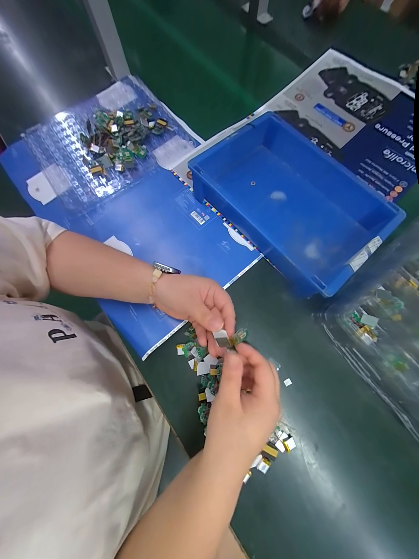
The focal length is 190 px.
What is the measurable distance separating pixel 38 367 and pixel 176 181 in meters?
0.364

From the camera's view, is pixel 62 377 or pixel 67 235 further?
pixel 67 235

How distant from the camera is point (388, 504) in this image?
26.0 centimetres

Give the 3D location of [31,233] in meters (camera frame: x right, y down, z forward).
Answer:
(-0.231, -0.059, 0.243)

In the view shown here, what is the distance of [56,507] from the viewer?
0.467ft

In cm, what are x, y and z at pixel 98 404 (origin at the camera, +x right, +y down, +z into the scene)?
(-12.3, 14.0, 20.9)

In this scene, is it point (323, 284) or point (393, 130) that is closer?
point (323, 284)

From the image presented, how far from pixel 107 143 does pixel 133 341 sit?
40.1 centimetres

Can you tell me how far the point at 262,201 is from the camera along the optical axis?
14.15 inches

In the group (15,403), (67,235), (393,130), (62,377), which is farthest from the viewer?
(393,130)

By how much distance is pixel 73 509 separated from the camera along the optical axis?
0.495 ft

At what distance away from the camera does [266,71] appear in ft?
2.381

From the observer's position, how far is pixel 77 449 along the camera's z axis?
17.1 centimetres

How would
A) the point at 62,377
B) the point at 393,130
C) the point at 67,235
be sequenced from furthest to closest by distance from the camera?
1. the point at 393,130
2. the point at 67,235
3. the point at 62,377

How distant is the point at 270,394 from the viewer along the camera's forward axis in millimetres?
196

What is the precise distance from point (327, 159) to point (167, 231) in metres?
0.347

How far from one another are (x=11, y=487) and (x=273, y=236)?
0.379 m

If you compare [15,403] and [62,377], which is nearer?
[15,403]

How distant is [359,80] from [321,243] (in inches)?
18.88

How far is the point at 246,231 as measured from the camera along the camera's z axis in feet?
1.149

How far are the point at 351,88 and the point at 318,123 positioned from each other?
0.453 ft

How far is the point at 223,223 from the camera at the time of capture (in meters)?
0.362

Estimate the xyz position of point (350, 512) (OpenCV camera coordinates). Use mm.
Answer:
(194, 321, 258)
